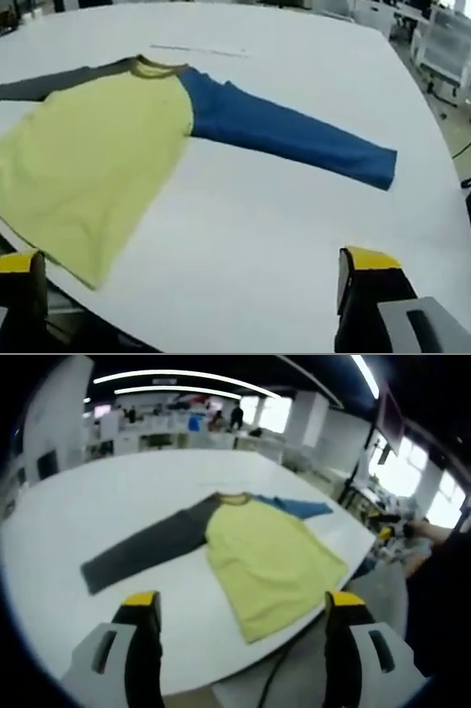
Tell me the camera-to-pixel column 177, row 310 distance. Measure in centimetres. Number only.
20.4
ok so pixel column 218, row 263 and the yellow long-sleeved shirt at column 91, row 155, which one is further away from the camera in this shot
yellow long-sleeved shirt at column 91, row 155
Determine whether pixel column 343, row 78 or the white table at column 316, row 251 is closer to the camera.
white table at column 316, row 251
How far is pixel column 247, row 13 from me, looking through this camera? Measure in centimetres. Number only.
83.6
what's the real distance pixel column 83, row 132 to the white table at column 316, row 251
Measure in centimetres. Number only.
37.0
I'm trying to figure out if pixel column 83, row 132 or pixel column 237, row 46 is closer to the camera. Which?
pixel column 83, row 132
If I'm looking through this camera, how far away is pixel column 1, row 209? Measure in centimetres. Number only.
24.0
